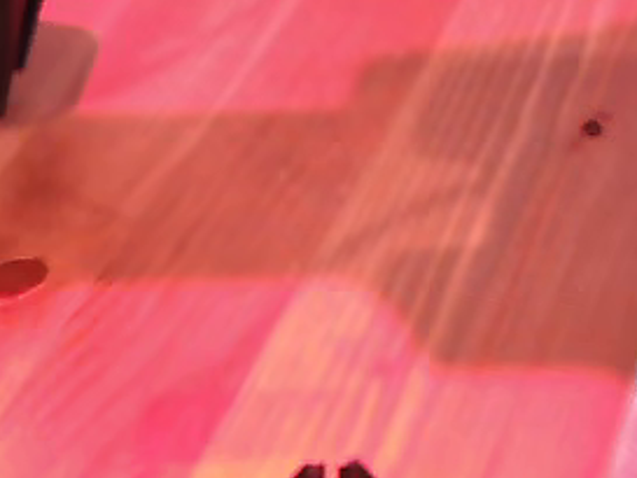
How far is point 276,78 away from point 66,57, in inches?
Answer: 2.4 inches
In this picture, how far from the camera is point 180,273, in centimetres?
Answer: 26.6 centimetres
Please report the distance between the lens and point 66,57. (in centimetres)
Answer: 30.3 centimetres
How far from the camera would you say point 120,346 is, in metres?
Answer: 0.253 metres
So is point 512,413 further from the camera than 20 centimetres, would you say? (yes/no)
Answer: yes
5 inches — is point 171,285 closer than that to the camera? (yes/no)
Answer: no
